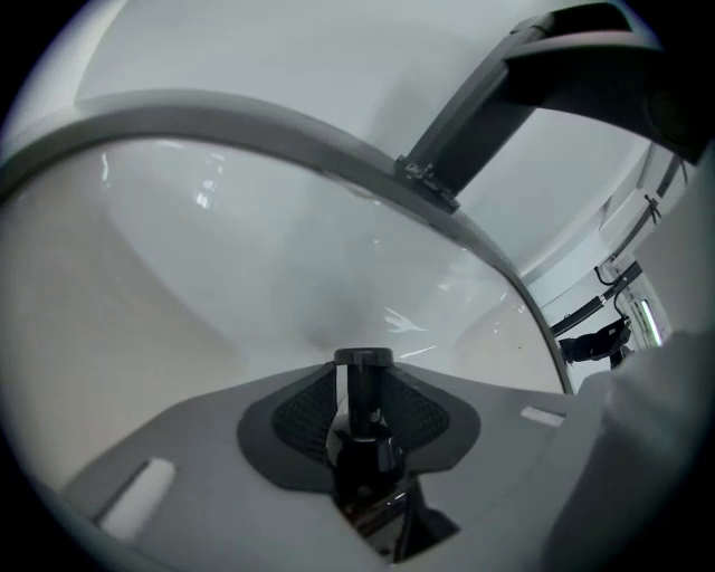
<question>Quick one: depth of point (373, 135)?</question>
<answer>5.1 in</answer>
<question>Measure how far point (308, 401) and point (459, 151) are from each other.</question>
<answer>6.9 in</answer>
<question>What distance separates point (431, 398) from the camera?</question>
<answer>2.4 in</answer>
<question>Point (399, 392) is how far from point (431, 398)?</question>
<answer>0.9 in</answer>
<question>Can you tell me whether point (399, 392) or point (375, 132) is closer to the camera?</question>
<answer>point (399, 392)</answer>
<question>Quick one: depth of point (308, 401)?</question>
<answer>3.0 in</answer>
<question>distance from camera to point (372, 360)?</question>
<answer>3.9 in</answer>
